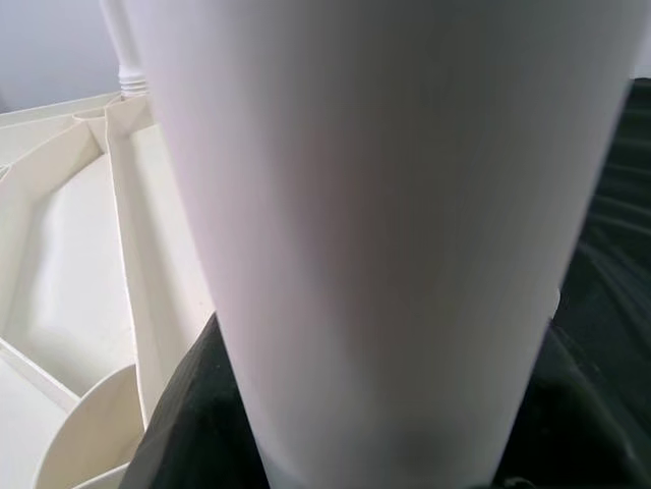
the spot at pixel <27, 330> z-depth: 7.1 inches.
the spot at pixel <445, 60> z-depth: 1.7 inches.
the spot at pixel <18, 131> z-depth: 15.4 inches.
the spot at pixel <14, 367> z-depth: 6.5 inches.
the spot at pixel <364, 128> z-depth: 1.8 inches.
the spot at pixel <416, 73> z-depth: 1.7 inches.
